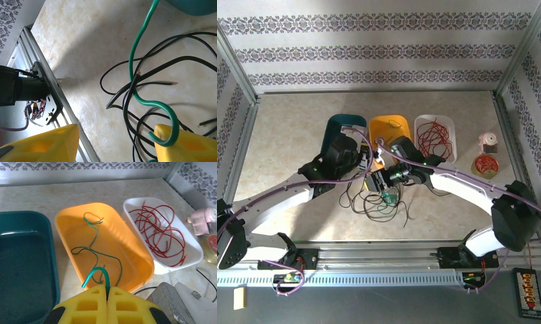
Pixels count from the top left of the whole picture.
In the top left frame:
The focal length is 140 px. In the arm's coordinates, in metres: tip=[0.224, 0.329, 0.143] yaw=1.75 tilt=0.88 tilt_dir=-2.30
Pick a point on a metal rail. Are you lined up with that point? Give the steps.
Metal rail: at (54, 83)
Going straight down, the gripper lands at: (172, 117)
Gap right in the picture ≈ -0.292 m
Gap up in the picture ≈ 0.076 m
Picture right, in the arm's axes = (cos(yaw), sin(yaw)) = (cos(1.75), sin(1.75)) = (-0.178, 0.984)
Picture up, in the arm's axes = (-sin(yaw), cos(yaw)) = (-0.984, -0.178)
Move = gap right × picture right + gap up × picture up = -0.292 × (-0.178, 0.984) + 0.076 × (-0.984, -0.178) = (-0.023, -0.301) m
New position = tip + move = (0.224, 0.329) + (-0.023, -0.301) = (0.201, 0.028) m
Distance to move = √((-0.023)² + (-0.301)²) = 0.302 m
Lined up (within 0.02 m)? 0.302 ≥ 0.02, so no
